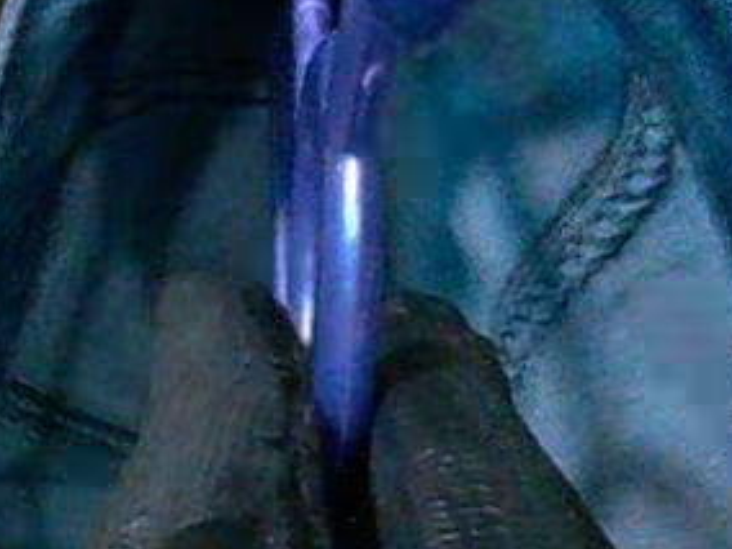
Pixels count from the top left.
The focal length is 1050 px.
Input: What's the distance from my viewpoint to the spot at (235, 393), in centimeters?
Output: I'd say 7 centimeters.
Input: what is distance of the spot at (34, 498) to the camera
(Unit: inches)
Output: 8 inches from the camera.
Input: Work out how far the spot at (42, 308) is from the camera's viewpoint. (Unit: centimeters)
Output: Maybe 18 centimeters.
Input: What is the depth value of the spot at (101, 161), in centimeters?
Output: It's 17 centimeters away.
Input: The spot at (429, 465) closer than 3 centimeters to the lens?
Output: no
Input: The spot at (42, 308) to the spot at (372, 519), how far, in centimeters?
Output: The distance is about 13 centimeters.
